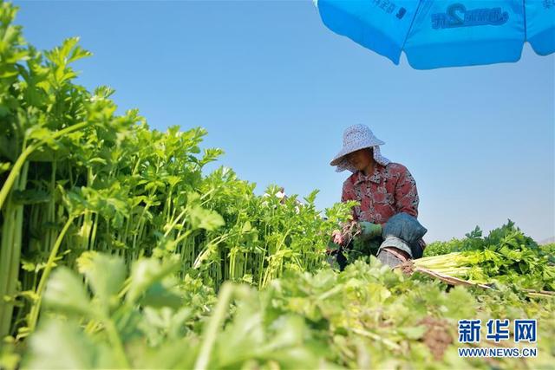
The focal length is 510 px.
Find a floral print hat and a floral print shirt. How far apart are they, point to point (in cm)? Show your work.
Floral print hat: at (355, 144), depth ~ 338.7 cm
Floral print shirt: at (381, 193), depth ~ 343.7 cm
Offset across the image ~ 37.7 cm
Depth offset = 343.7 - 338.7 = 5.0 cm
Distance = sqrt(offset across the image**2 + depth offset**2) = sqrt(37.7**2 + 5.0**2) = 38.0 cm
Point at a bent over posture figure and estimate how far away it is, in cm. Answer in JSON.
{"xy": [376, 203], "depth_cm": 345.1}
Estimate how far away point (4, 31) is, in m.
1.42
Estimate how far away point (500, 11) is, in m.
3.19
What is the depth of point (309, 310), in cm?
135.9
